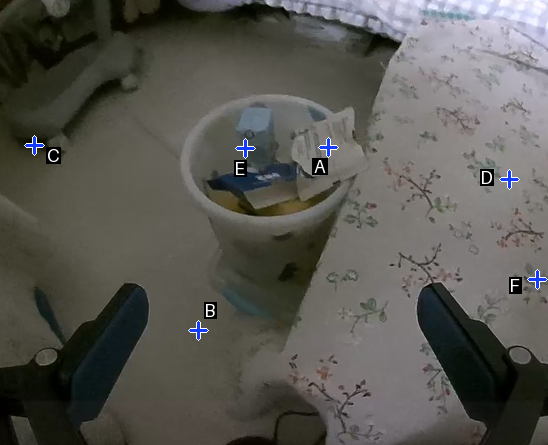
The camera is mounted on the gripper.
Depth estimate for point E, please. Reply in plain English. It's roughly 0.370 m from the lens.
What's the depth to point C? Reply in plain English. It's 0.850 m away.
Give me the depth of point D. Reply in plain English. About 0.270 m from the camera.
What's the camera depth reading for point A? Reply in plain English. I'd say 0.333 m.
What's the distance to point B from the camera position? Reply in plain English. The camera is 0.545 m from point B.
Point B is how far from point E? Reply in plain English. It comes to 0.337 m.
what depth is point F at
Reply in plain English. It's roughly 0.211 m from the lens.
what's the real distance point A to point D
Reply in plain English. It's about 0.194 m.
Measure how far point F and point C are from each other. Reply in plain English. Best guess: 1.214 m.
